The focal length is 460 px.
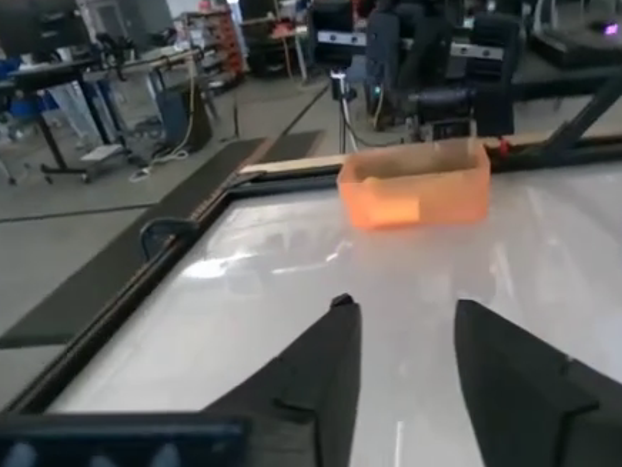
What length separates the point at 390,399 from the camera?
332 mm

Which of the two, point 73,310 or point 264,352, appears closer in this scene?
point 264,352

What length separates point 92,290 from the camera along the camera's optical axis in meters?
2.37

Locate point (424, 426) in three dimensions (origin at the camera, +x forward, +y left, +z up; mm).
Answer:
(304, -77, -130)

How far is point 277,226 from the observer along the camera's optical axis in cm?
64.2

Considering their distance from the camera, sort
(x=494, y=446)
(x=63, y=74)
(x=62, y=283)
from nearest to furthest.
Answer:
(x=494, y=446) → (x=62, y=283) → (x=63, y=74)

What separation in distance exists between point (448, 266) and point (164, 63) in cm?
433.9

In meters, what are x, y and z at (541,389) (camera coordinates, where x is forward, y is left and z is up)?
(0.061, -0.032, -0.022)

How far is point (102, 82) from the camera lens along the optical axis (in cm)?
411.0

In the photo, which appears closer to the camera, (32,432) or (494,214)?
(32,432)

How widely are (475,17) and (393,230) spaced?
0.831ft

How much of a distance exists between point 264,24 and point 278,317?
5.37 m

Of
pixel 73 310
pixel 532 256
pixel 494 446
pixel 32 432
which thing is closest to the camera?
pixel 32 432

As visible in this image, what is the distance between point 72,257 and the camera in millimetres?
2774

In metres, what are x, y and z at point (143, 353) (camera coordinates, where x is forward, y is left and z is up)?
(0.453, 0.155, -0.113)

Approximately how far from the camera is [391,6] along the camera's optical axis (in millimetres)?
405

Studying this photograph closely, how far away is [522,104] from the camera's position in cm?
96.0

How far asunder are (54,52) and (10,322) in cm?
248.1

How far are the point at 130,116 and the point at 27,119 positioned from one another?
876mm

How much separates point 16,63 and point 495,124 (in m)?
4.15

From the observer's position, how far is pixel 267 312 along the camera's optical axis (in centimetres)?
46.7

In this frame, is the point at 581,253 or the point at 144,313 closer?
the point at 581,253

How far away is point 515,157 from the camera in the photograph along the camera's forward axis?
2.080 ft
